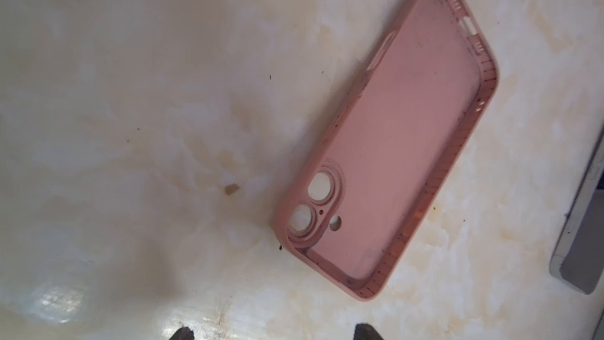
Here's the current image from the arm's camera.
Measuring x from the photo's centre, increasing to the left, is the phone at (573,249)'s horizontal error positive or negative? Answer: negative
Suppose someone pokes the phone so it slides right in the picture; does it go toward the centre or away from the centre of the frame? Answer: away from the centre
